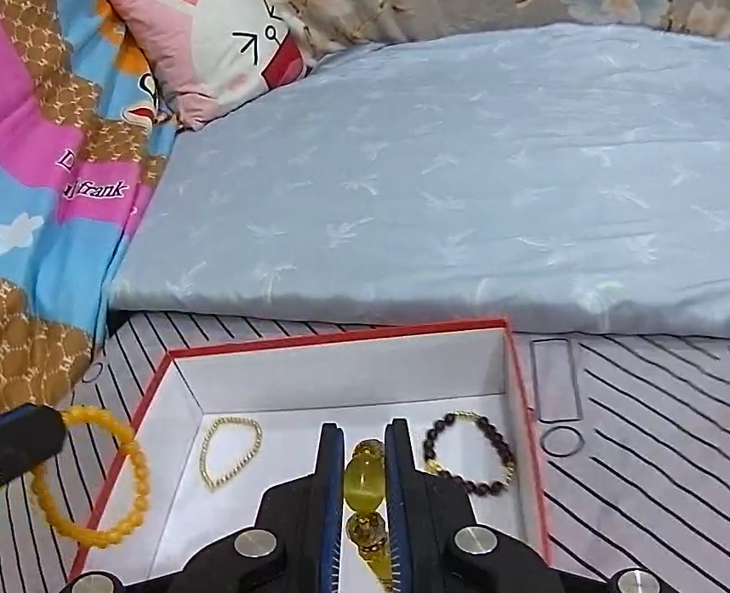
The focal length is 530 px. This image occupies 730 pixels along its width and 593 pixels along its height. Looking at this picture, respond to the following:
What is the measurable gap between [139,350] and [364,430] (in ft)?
0.801

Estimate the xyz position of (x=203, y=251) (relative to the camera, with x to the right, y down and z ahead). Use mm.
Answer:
(-160, -45, 506)

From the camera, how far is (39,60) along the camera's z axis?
58.9cm

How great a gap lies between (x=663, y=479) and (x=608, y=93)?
61.9 centimetres

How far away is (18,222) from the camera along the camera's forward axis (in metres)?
0.506

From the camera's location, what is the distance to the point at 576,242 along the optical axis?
1.324 ft

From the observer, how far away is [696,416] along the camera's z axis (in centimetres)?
28.6

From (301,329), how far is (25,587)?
11.93 inches

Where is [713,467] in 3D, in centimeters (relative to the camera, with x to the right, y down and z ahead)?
(20.9, 10.1, 25.4)

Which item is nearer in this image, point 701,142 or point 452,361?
point 452,361

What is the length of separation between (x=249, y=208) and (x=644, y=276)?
401mm

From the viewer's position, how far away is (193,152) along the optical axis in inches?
29.92

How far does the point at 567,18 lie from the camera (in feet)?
2.972

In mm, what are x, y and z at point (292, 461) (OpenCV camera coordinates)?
(-48, 108, 331)

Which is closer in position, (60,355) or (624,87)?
(60,355)

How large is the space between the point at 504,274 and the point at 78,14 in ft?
2.536

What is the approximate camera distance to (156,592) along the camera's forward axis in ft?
0.219

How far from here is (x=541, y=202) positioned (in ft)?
1.529

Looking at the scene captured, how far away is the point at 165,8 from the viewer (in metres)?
0.789

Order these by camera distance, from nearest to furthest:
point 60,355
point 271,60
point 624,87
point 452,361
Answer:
point 452,361 < point 60,355 < point 624,87 < point 271,60

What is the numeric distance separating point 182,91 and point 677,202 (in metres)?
0.797

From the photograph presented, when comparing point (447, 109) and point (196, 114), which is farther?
point (196, 114)

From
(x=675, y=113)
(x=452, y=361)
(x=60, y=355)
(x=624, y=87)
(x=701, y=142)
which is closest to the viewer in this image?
(x=452, y=361)
